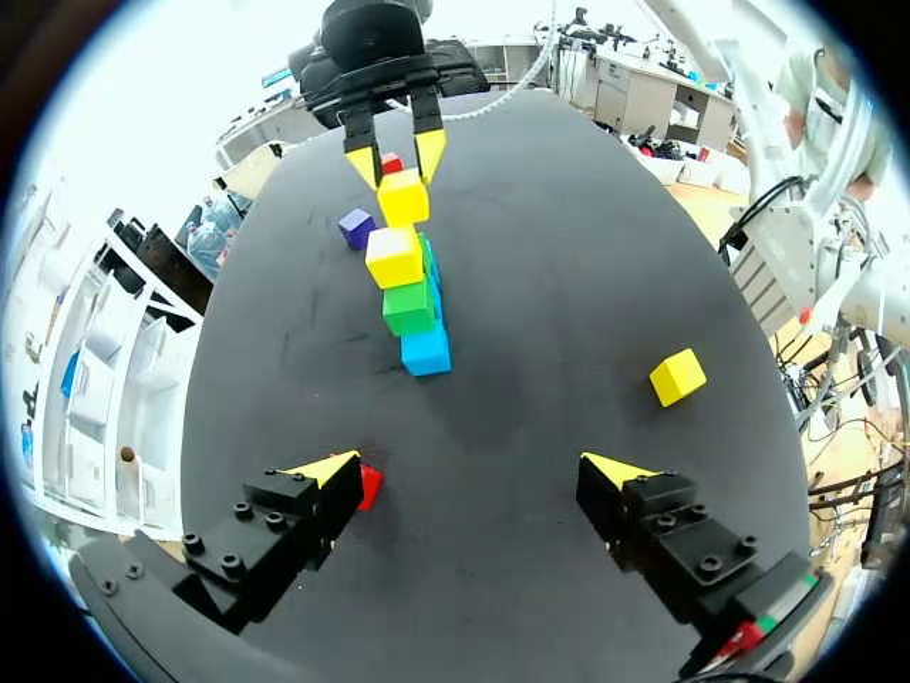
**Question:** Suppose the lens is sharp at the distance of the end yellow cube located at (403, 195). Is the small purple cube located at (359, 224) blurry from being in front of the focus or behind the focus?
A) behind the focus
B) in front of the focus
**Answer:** A) behind the focus

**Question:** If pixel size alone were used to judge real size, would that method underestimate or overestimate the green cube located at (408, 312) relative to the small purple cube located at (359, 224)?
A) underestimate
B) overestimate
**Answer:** B) overestimate

